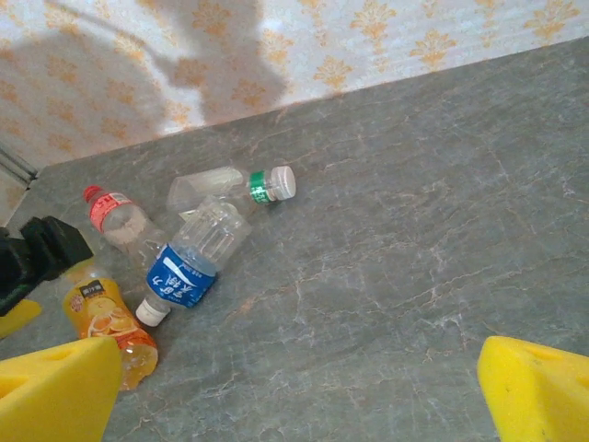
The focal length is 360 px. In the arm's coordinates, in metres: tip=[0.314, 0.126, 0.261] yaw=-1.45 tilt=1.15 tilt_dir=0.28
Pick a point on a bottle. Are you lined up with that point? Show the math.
Bottle: pixel (185, 269)
Where the gripper would land if lowered straight down: below the image
Error right in the image ≈ -0.197 m
Error up in the image ≈ 0.166 m
Image right, in the arm's axes = (cos(yaw), sin(yaw)) = (cos(-1.45), sin(-1.45)) = (0.121, -0.993)
Image up, in the arm's axes = (-sin(yaw), cos(yaw)) = (0.993, 0.121)
Move = error right * image right + error up * image up = -0.197 * (0.121, -0.993) + 0.166 * (0.993, 0.121) = (0.141, 0.216) m
Goal = tip + move = (0.314, 0.126) + (0.141, 0.216) = (0.455, 0.342) m
Length of the move = sqrt(0.141^2 + 0.216^2) = 0.258 m
Lined up (within 0.02 m)? 0.258 >= 0.02, so no
